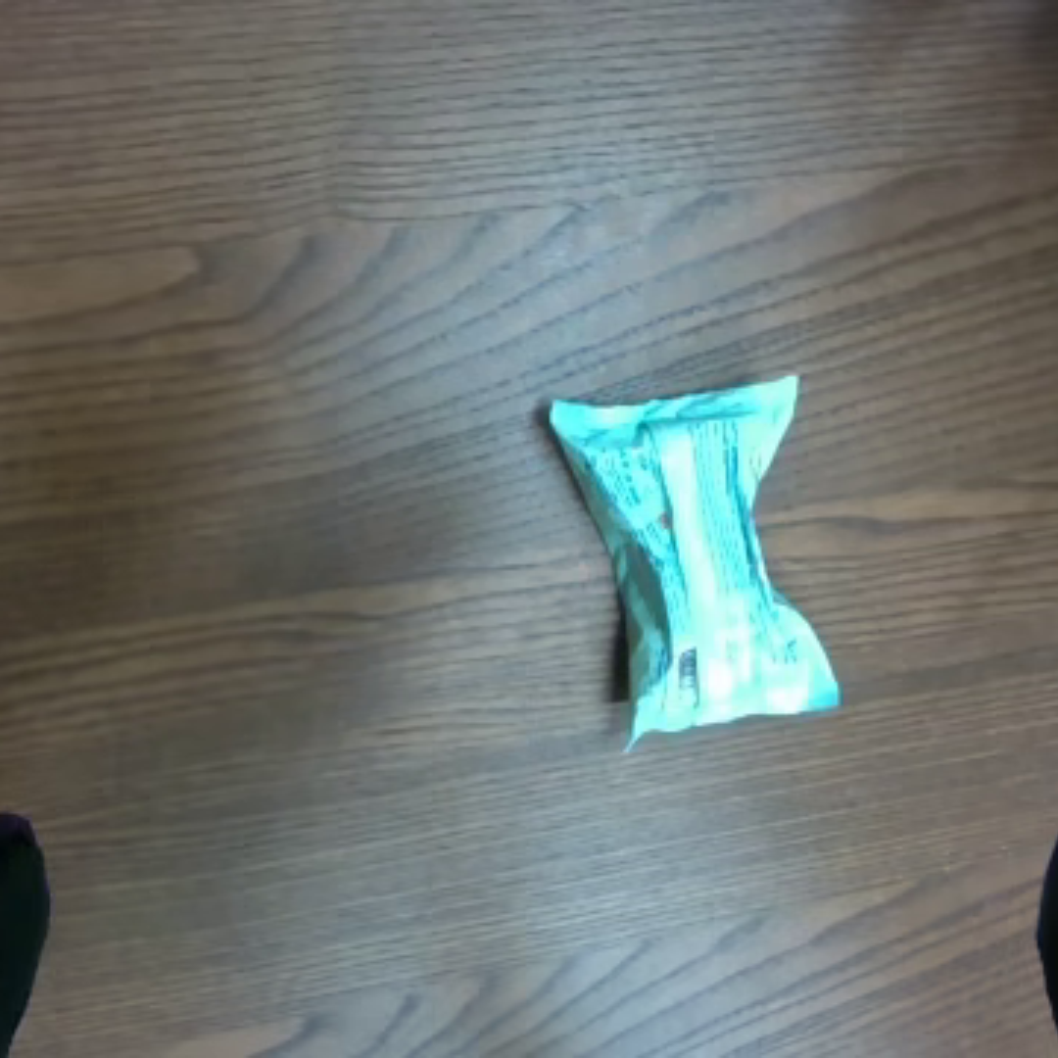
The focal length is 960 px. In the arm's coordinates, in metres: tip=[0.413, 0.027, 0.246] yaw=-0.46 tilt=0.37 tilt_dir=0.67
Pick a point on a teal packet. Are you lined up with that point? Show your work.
Teal packet: at (665, 456)
Spot straight below the gripper: (410, 539)
Offset right in the picture: about 0.088 m
Offset up in the picture: about 0.031 m
Picture right, in the arm's axes = (cos(yaw), sin(yaw)) = (cos(-0.46), sin(-0.46)) = (0.896, -0.444)
Picture up, in the arm's axes = (-sin(yaw), cos(yaw)) = (0.444, 0.896)
Move = offset right * picture right + offset up * picture up = 0.088 * (0.896, -0.444) + 0.031 * (0.444, 0.896) = (0.093, -0.011) m
New position = tip + move = (0.413, 0.027) + (0.093, -0.011) = (0.506, 0.016) m
Distance to move = sqrt(0.093^2 + (-0.011)^2) = 0.094 m
Lined up (within 0.02 m)? 0.094 >= 0.02, so no
